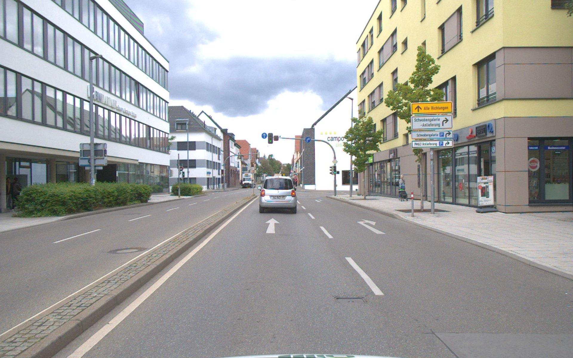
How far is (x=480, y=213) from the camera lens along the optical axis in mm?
19049

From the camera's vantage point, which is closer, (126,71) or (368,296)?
(368,296)

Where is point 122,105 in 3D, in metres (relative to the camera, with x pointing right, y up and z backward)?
(-14.53, 5.79, -41.40)

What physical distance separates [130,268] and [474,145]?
1780 cm

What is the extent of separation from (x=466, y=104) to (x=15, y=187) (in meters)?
23.0

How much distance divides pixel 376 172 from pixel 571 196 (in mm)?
26896

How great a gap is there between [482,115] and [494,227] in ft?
22.3

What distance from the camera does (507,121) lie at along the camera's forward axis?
1848 cm

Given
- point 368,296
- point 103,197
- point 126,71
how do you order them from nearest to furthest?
1. point 368,296
2. point 103,197
3. point 126,71

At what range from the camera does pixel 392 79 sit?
3746 centimetres

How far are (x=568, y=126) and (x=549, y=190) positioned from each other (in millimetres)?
2845

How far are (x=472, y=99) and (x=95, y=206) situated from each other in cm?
1932

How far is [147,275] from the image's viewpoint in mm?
7062

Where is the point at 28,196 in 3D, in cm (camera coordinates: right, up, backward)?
(-1176, -87, -2155)

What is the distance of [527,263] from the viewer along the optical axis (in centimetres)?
909

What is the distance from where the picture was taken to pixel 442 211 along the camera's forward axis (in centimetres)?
2214

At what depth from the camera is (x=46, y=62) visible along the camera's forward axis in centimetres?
2789

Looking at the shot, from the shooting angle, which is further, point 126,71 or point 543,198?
point 126,71

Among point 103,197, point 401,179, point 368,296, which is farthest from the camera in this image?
point 401,179

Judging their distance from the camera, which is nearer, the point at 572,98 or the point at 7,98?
the point at 572,98

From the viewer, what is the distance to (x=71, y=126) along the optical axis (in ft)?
110

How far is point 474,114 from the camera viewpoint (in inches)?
843

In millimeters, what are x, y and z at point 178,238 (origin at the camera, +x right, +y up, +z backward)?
(-2648, -1393, -11279)
